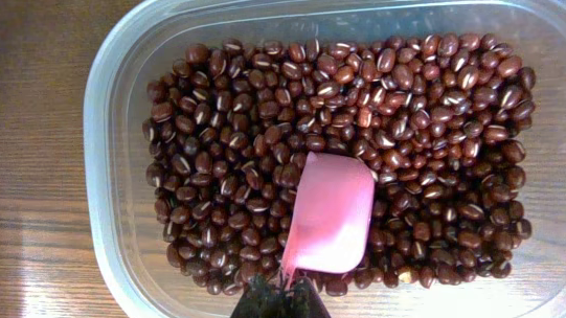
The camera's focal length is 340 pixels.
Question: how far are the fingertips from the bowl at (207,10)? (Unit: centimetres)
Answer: The fingertips are 8.7 cm from the bowl at (207,10).

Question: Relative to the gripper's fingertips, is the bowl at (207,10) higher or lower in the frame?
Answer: In the frame, the bowl at (207,10) appears higher than the gripper's fingertips.

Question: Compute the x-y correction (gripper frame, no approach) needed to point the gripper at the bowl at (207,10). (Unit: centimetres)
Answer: In the gripper frame, pointing the fingers straight at the bowl at (207,10) calls for a shift of 2.4 cm left and 7.2 cm up.

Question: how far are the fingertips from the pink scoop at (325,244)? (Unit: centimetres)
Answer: The fingertips are 1.9 cm from the pink scoop at (325,244).

